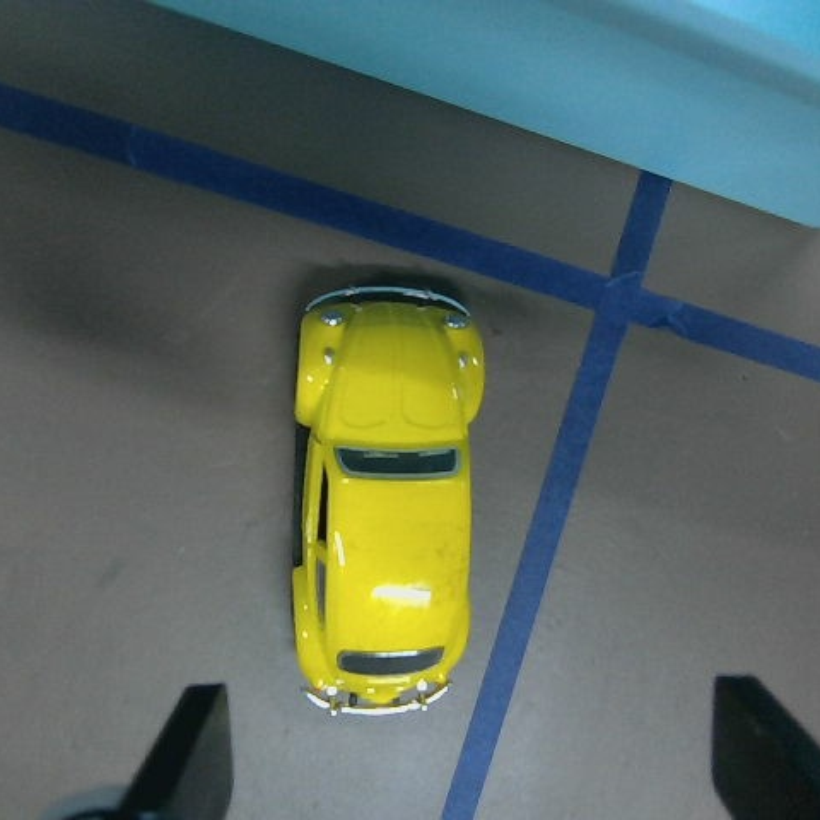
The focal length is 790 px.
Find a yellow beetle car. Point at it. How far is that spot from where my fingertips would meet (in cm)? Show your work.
Where the fingertips would meet: at (467, 701), depth: about 16.0 cm
Yellow beetle car: at (390, 359), depth: about 19.2 cm
Ahead = object depth - fingertip depth = 19.2 - 16.0 = 3.2 cm
Right of the fingertips: about -1.6 cm
Down from the fingertips: about -7.1 cm
Distance = sqrt(ahead^2 + right^2 + down^2) = sqrt(3.2^2 + (-1.6)^2 + (-7.1)^2) = 8.0 cm
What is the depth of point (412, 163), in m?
0.212
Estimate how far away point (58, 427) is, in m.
0.204
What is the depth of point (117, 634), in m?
0.213
